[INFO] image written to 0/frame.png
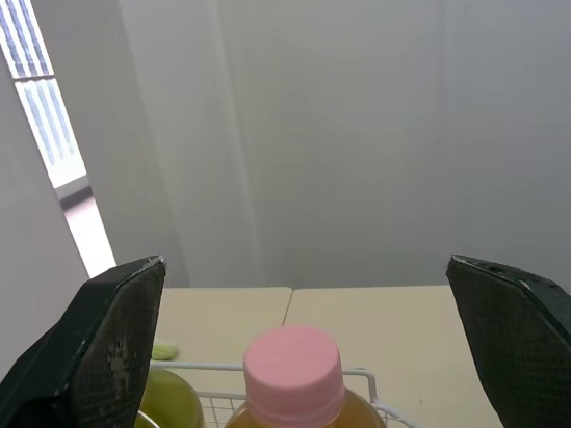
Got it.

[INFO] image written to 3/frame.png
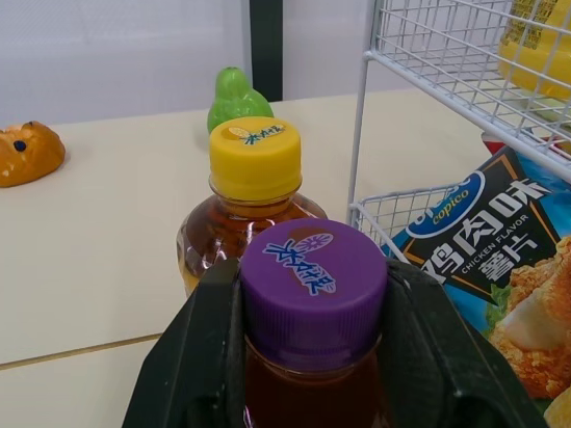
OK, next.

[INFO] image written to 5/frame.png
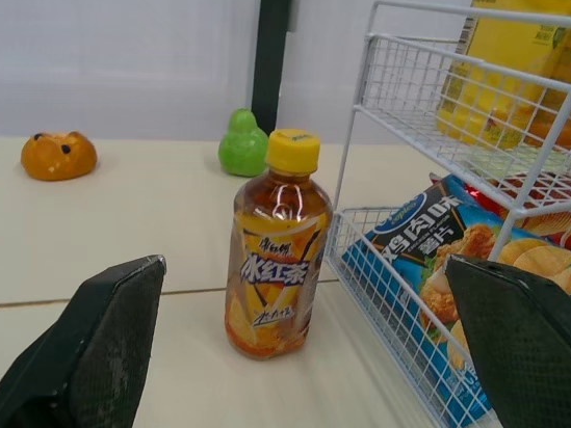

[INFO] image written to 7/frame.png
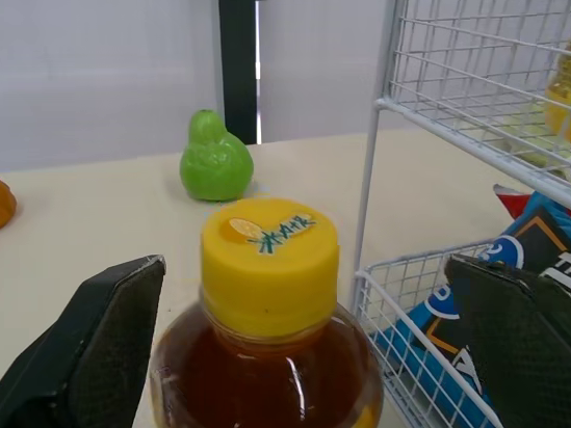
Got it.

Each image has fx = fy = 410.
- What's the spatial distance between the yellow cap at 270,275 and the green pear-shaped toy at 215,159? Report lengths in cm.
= 34.2
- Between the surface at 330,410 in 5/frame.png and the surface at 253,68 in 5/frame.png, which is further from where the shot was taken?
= surface at 253,68 in 5/frame.png
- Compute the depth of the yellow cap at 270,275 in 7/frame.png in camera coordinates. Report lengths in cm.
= 6.9
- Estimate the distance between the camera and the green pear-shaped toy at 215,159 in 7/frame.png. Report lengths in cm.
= 39.8
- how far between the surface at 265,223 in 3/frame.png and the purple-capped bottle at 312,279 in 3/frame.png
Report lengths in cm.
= 5.9
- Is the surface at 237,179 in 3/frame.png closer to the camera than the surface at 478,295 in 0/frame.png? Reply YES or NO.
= NO
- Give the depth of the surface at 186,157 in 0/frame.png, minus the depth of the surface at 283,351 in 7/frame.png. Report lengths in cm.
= 73.4
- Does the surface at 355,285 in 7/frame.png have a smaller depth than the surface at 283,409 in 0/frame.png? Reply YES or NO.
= NO
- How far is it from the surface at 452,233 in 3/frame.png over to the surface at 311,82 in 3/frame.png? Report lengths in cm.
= 59.2
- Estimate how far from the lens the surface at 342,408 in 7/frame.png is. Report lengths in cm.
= 9.0
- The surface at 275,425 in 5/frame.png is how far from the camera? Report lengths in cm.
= 24.7
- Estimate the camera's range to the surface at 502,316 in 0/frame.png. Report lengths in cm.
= 7.8
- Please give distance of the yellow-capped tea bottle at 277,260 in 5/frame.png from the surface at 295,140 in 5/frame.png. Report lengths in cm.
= 7.1
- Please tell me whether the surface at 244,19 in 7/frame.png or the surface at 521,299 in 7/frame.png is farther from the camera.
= surface at 244,19 in 7/frame.png
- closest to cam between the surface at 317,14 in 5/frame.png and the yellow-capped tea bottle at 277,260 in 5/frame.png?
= yellow-capped tea bottle at 277,260 in 5/frame.png
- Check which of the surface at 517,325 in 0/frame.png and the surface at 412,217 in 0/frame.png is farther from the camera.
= surface at 412,217 in 0/frame.png
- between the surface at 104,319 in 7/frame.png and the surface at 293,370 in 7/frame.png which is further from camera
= surface at 293,370 in 7/frame.png
